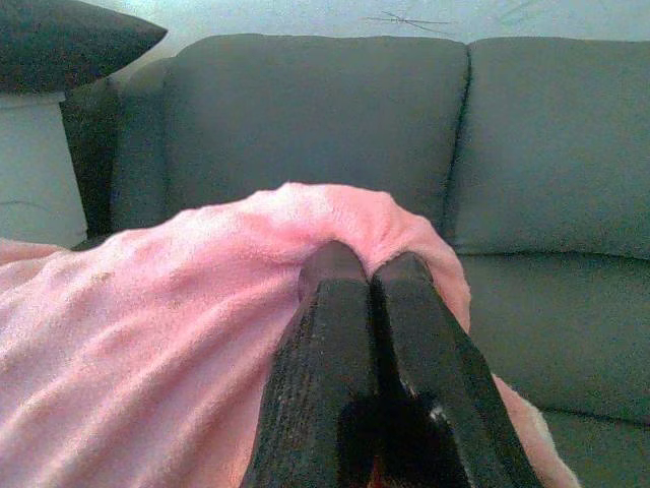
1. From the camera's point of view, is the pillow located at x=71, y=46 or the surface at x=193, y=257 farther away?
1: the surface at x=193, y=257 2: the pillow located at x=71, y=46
2
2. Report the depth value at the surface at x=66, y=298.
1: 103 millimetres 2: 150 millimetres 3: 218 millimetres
1
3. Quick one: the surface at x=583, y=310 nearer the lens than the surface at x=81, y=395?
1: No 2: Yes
1
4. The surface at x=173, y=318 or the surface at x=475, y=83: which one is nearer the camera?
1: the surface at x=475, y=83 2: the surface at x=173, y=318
2
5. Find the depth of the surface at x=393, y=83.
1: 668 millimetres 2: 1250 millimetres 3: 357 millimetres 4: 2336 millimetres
1
